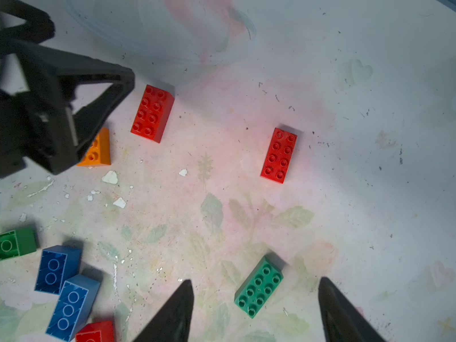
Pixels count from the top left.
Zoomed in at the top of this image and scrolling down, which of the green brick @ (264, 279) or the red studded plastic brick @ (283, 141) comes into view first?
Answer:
the red studded plastic brick
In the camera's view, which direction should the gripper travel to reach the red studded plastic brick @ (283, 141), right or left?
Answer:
right
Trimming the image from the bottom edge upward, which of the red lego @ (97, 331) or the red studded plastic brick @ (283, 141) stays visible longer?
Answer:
the red studded plastic brick
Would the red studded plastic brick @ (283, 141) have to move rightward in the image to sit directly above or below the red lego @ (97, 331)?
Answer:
no
